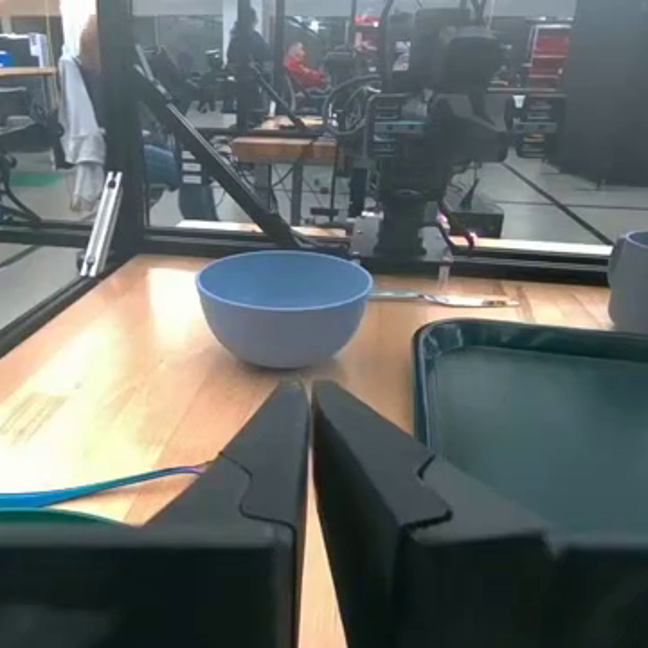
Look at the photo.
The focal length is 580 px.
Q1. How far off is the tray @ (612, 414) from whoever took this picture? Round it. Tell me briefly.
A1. The tray @ (612, 414) sits about 0.42 metres away.

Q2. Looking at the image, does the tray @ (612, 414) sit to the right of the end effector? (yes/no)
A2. Yes.

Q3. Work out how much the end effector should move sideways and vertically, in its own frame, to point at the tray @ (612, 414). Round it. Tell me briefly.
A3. The gripper should go 0.26 metres right and 0.16 metres down.

